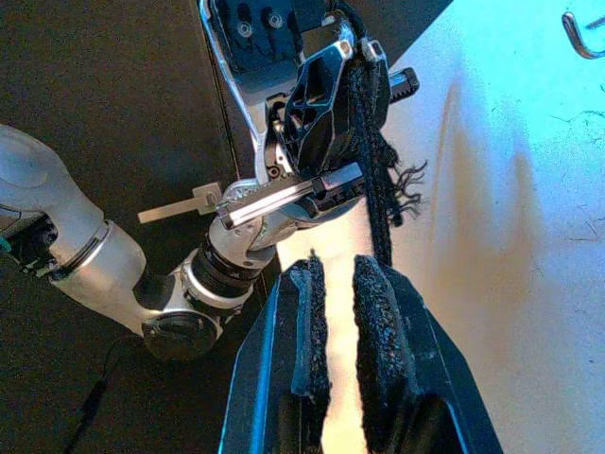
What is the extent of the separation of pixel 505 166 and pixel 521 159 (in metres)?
0.016

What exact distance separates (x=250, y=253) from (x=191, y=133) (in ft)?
1.907

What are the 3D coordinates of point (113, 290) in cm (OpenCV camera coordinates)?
(-15.6, 5.6, 31.3)

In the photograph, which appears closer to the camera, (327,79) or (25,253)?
(327,79)

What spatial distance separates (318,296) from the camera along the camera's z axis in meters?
0.088

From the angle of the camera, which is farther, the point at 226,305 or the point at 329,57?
the point at 226,305

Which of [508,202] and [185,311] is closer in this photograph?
[508,202]

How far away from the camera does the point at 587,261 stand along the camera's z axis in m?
0.164

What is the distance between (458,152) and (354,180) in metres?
0.149

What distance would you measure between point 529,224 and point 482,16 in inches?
4.76

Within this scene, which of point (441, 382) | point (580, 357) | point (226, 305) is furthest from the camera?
point (226, 305)

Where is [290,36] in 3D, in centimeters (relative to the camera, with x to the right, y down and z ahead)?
(-0.6, -9.2, 18.9)

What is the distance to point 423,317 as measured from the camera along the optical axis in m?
0.079

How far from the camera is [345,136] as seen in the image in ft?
0.411

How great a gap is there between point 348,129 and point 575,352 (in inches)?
6.19

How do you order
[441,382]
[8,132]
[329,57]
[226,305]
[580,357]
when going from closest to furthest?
1. [441,382]
2. [329,57]
3. [580,357]
4. [8,132]
5. [226,305]

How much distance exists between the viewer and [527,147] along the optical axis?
0.194 meters

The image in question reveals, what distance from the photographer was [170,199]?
821mm

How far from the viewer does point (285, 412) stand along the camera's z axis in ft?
0.206

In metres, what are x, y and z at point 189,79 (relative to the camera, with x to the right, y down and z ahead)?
(-0.238, -0.296, 0.793)

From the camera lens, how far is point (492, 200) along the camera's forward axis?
0.771ft

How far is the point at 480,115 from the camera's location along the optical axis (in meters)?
0.236

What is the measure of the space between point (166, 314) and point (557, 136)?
0.313 metres
